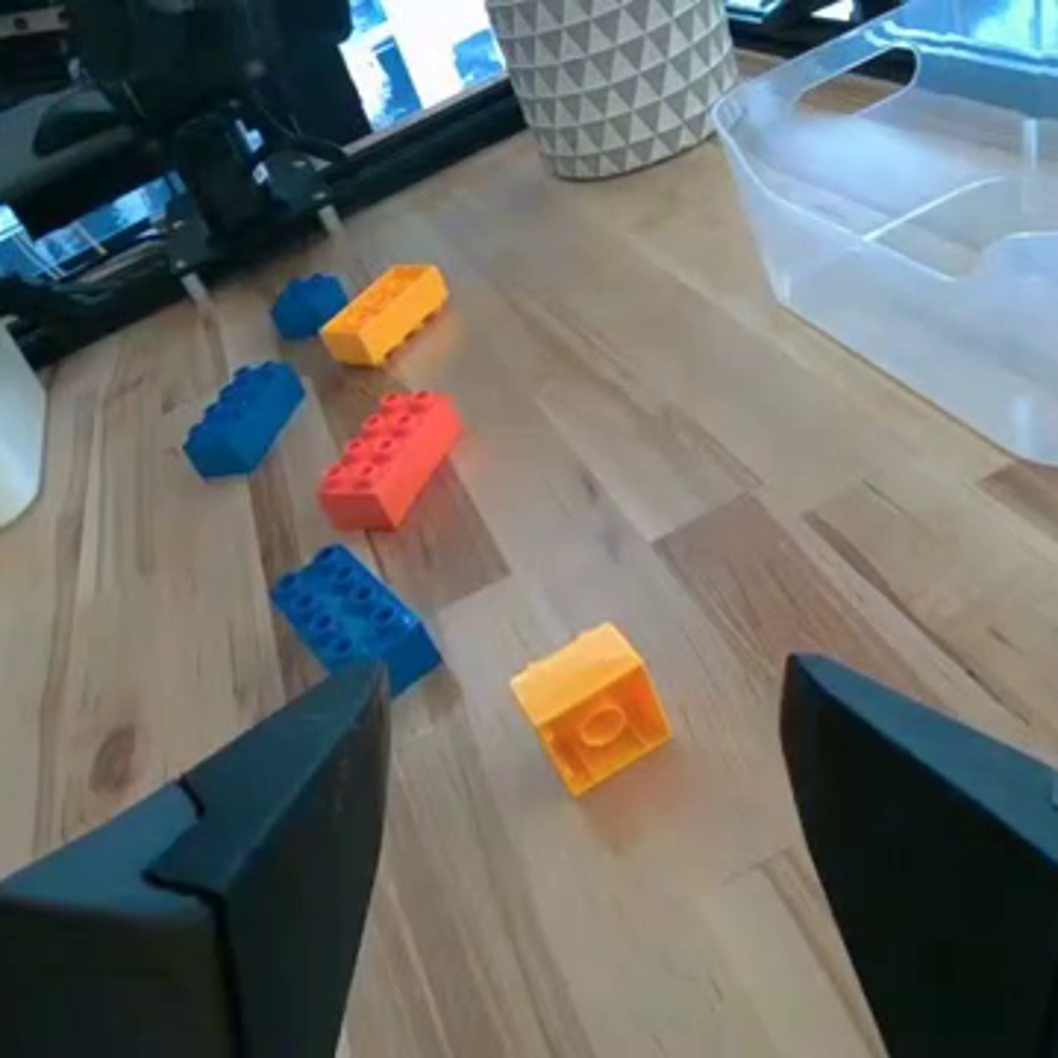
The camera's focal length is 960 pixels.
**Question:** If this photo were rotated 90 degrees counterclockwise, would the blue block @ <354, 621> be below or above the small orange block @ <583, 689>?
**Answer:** below

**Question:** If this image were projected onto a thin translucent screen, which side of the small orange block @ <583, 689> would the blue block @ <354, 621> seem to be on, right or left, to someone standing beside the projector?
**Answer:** left

